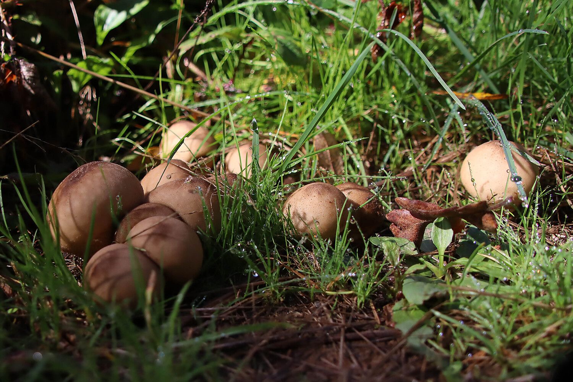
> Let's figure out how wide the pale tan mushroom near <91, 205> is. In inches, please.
1.6
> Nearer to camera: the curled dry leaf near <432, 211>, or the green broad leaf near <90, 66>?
curled dry leaf
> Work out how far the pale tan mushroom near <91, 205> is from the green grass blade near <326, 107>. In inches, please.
4.5
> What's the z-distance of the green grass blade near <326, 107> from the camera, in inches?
11.7
